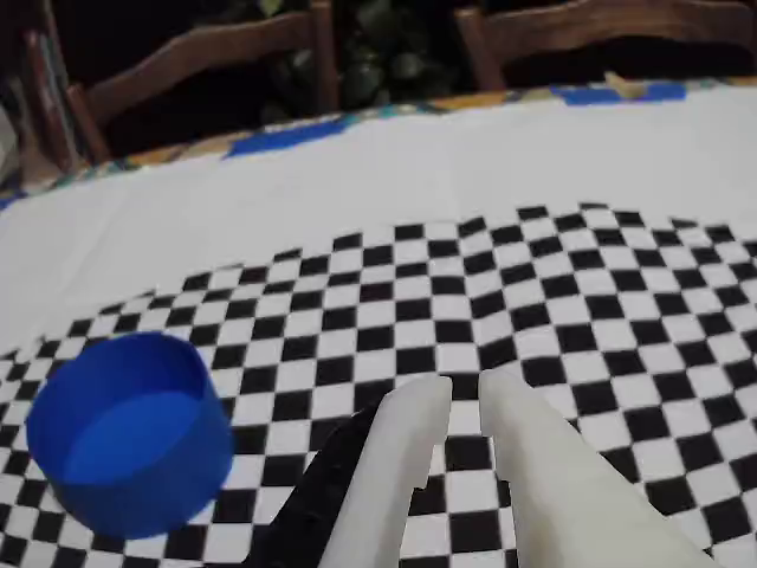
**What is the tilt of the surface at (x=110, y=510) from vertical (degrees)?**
Around 0°.

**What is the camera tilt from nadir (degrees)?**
Around 55°.

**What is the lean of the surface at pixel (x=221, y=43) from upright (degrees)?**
Around 2°.

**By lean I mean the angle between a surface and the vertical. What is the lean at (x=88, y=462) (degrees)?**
Around 86°.

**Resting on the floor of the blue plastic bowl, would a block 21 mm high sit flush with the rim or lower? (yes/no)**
Yes.

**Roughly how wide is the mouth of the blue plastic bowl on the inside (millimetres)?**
Around 101 mm.

